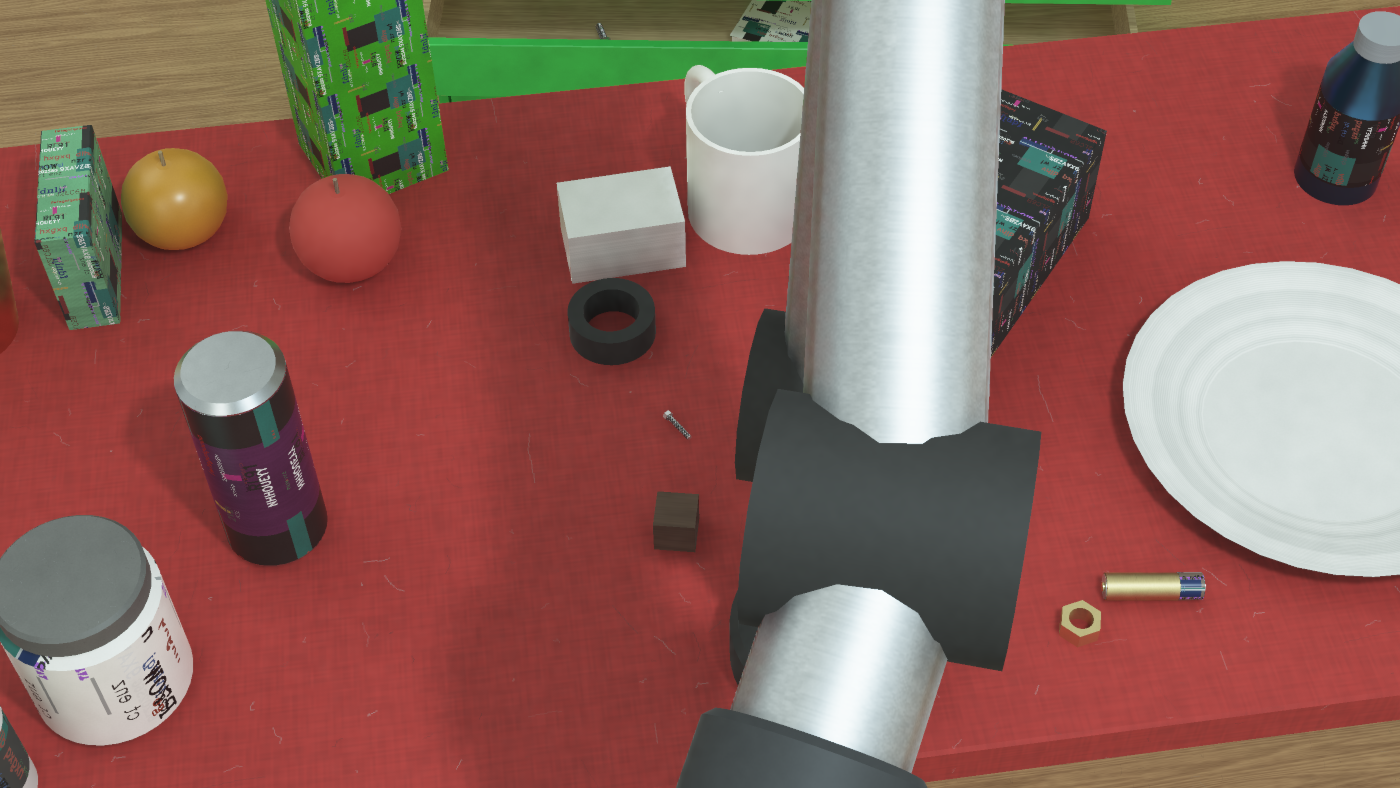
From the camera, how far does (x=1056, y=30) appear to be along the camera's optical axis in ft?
6.86

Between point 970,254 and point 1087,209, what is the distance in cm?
58.8

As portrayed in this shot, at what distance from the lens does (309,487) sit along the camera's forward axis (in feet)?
3.21

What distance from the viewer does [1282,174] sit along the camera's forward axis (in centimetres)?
118.3

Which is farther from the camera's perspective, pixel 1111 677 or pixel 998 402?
pixel 998 402

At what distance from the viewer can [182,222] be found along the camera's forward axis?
43.94 inches

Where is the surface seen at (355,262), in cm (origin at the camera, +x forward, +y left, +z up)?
(109.9, 19.6, 7.5)

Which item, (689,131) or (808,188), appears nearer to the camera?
(808,188)

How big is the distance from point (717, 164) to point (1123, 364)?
25.6cm

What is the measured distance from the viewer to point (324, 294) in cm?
112.8

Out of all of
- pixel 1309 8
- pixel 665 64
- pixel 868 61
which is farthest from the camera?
pixel 1309 8

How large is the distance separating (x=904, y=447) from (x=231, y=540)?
52.9cm

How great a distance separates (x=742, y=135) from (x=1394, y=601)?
0.46 meters

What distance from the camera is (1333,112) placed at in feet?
3.68

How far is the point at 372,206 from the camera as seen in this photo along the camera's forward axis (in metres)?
1.10

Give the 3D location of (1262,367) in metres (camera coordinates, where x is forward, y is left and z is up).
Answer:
(1.080, -0.315, 0.015)

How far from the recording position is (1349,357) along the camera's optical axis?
1.08 metres
